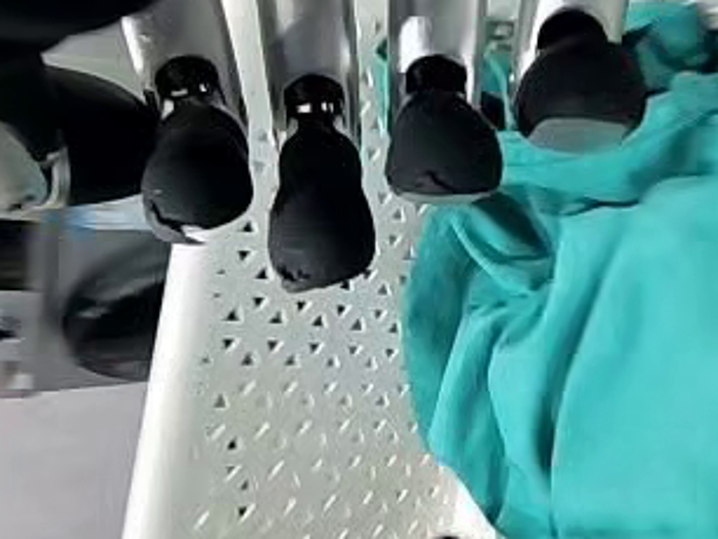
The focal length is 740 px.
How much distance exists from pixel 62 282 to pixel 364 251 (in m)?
0.791

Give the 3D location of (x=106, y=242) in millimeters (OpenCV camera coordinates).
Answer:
(-269, -30, 795)

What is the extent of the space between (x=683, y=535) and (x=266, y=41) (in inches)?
6.01

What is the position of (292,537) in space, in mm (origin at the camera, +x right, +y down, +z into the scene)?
(-23, 94, 260)

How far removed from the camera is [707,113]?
0.201 meters

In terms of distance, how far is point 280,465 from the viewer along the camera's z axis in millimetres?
254

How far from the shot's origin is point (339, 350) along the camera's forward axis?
0.262 meters

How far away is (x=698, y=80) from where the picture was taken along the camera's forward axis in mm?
209

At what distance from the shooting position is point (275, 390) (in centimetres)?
24.8

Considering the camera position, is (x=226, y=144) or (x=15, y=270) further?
(x=15, y=270)

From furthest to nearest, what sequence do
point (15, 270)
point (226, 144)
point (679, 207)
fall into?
point (15, 270)
point (679, 207)
point (226, 144)

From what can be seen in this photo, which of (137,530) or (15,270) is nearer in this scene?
(137,530)

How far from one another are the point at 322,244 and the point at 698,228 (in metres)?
0.126

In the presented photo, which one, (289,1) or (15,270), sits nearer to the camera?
(289,1)

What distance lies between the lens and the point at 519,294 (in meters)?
0.248

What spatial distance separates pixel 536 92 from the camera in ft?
0.378

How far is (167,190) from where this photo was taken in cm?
9.8

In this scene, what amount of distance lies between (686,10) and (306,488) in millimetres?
198

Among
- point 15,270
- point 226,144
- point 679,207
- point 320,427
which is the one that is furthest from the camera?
point 15,270

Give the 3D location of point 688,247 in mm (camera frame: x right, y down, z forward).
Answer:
(85, -6, 192)

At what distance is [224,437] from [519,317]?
0.340 feet

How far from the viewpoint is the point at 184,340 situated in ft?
0.748
